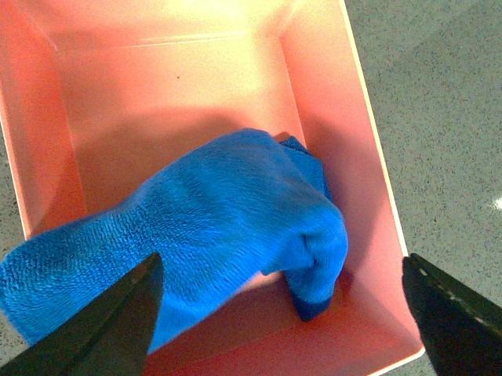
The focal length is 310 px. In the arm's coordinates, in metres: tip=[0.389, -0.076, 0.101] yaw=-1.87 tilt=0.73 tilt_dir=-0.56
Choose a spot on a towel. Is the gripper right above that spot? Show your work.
Towel: pixel (212, 226)
Going straight down, the gripper lands at: (231, 255)
Error right in the picture ≈ -0.012 m
Error up in the picture ≈ 0.015 m
Picture right, in the arm's axes = (cos(yaw), sin(yaw)) = (cos(-1.87), sin(-1.87)) = (-0.295, -0.956)
Picture up, in the arm's axes = (-sin(yaw), cos(yaw)) = (0.956, -0.295)
Move = error right × picture right + error up × picture up = -0.012 × (-0.295, -0.956) + 0.015 × (0.956, -0.295) = (0.018, 0.007) m
Target = tip + move = (0.389, -0.076) + (0.018, 0.007) = (0.407, -0.069) m
Length of the move = √(0.018² + 0.007²) = 0.019 m
Lined up (within 0.02 m)? 0.019 < 0.02, so yes
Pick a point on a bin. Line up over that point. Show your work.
Bin: pixel (329, 103)
Going straight down, the gripper lands at: (231, 255)
Error right in the picture ≈ 0.091 m
Error up in the picture ≈ 0.130 m
Picture right, in the arm's axes = (cos(yaw), sin(yaw)) = (cos(-1.87), sin(-1.87)) = (-0.295, -0.956)
Picture up, in the arm's axes = (-sin(yaw), cos(yaw)) = (0.956, -0.295)
Move = error right × picture right + error up × picture up = 0.091 × (-0.295, -0.956) + 0.130 × (0.956, -0.295) = (0.097, -0.125) m
Target = tip + move = (0.389, -0.076) + (0.097, -0.125) = (0.486, -0.201) m
Length of the move = √(0.097² + (-0.125)²) = 0.158 m
Lined up before moving (within 0.02 m)? 0.158 ≥ 0.02, so no
